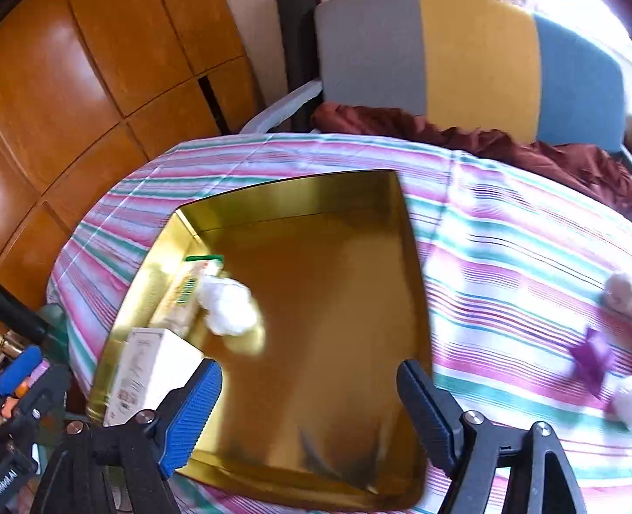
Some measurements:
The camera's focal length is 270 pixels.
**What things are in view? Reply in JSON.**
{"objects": ["gold tray", "white box", "small box with green edge", "crumpled white items", "purple object", "striped tablecloth", "chair", "dark red cloth", "brown leather-like seat", "gripper"]}

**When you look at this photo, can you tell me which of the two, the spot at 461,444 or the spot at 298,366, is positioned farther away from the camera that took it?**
The spot at 298,366 lies farther out.

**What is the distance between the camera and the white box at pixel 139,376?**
About 15.7 cm.

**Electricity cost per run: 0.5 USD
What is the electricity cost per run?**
The electricity cost per run is 0.5 USD.

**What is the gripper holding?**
The gripper doesn't appear to be holding anything.

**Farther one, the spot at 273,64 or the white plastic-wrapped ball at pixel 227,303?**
The farther one is the spot at 273,64.

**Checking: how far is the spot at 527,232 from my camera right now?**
Its depth is about 23.5 cm.

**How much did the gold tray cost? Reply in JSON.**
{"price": null, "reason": "The photo can't show what the tray cost."}

